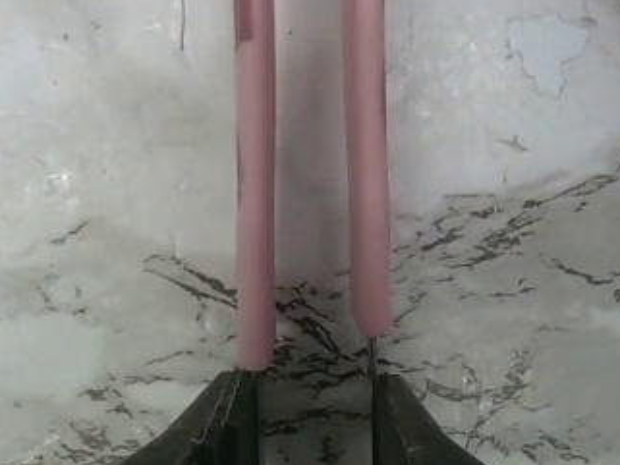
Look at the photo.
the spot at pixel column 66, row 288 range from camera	15 cm.
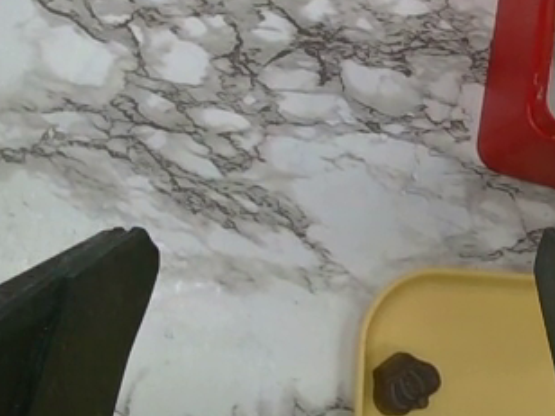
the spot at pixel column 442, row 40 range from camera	34 cm.
